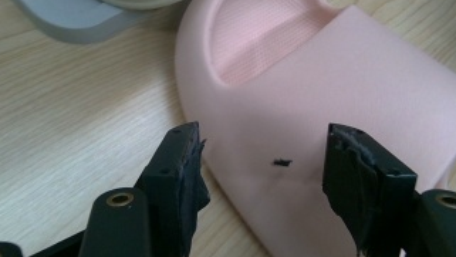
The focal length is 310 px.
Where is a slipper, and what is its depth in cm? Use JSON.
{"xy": [291, 66], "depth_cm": 12.8}
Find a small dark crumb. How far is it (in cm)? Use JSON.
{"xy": [281, 162], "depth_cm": 12.3}
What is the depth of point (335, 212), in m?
0.093
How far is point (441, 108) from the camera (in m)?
0.112
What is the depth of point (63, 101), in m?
0.143
